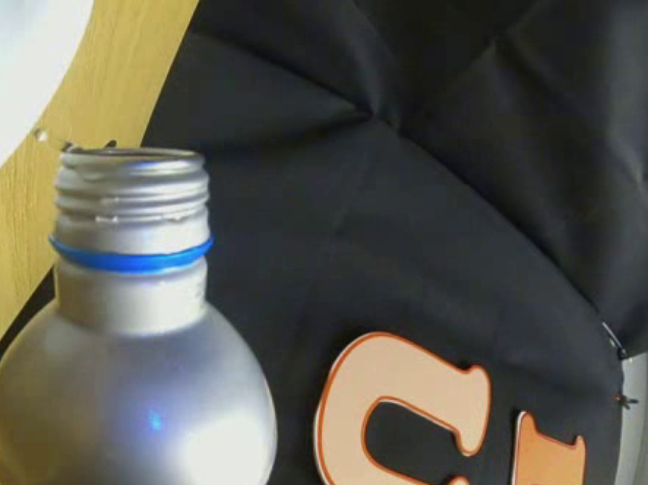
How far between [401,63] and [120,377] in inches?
26.81

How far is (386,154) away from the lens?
0.671m

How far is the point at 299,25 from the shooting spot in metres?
0.585

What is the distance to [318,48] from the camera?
59.4 centimetres

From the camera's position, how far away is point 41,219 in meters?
0.361

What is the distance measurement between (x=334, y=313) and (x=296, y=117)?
29.5 cm

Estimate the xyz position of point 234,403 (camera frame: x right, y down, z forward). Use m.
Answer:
(-0.014, 0.031, 0.075)

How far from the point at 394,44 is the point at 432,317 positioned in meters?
0.439

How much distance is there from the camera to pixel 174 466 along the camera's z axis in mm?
64

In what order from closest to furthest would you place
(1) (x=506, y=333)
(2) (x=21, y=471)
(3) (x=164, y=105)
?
1. (2) (x=21, y=471)
2. (3) (x=164, y=105)
3. (1) (x=506, y=333)

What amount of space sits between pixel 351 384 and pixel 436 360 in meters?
0.161

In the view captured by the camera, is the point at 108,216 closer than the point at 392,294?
Yes

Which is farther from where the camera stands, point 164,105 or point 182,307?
point 164,105

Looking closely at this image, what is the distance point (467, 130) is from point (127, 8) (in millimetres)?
526

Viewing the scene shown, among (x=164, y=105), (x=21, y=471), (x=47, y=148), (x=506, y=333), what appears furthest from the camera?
(x=506, y=333)

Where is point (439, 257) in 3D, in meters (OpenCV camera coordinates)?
(0.175, 0.020, 0.684)

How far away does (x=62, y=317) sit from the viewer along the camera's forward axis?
0.070m

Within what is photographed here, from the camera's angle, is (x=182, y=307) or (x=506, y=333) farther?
(x=506, y=333)

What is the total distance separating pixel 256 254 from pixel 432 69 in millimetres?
419

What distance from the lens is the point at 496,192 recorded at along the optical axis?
2.477 ft

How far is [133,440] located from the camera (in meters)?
0.062

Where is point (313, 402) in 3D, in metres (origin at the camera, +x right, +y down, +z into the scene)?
(-0.002, 0.194, 0.488)

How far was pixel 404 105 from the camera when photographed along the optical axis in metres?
0.663
